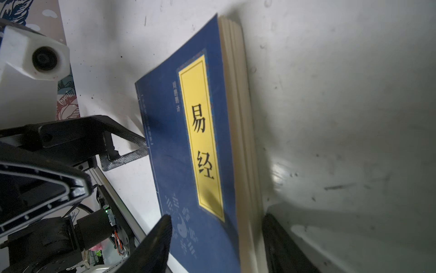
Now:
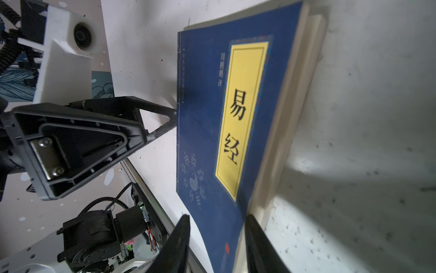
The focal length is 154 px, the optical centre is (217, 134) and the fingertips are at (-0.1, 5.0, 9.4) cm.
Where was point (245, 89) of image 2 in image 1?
[199, 102]
